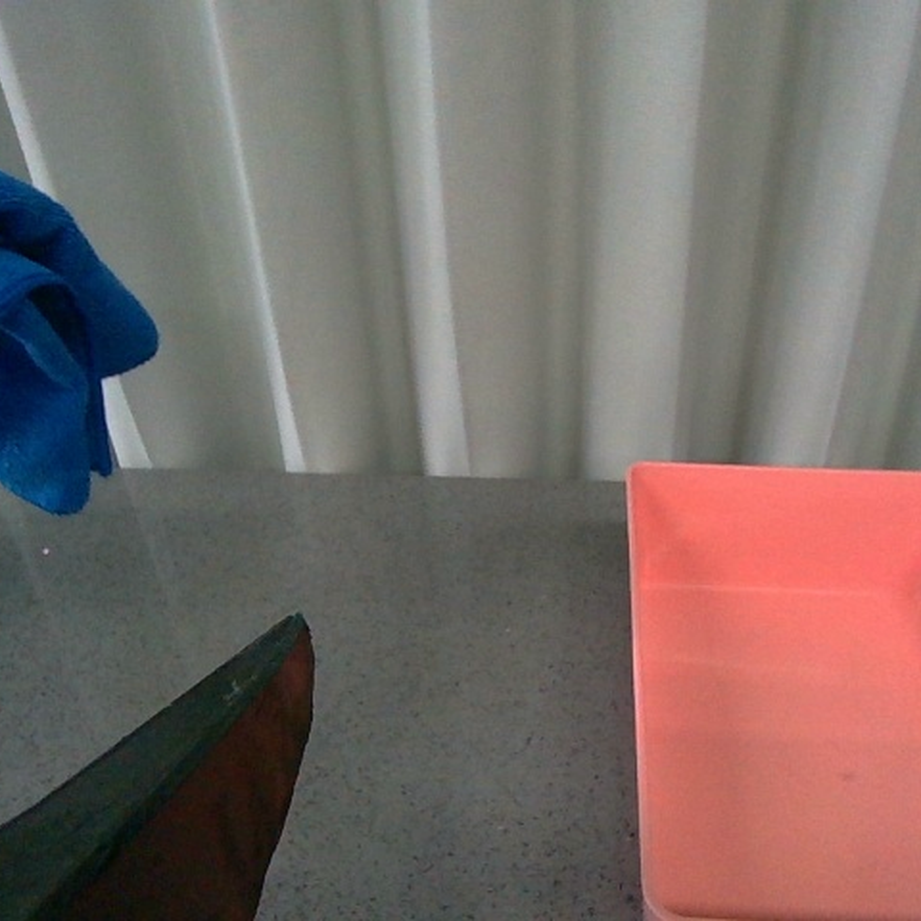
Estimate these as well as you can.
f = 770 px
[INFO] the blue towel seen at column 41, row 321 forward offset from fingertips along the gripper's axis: 180 millimeters
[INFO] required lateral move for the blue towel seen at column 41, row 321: left
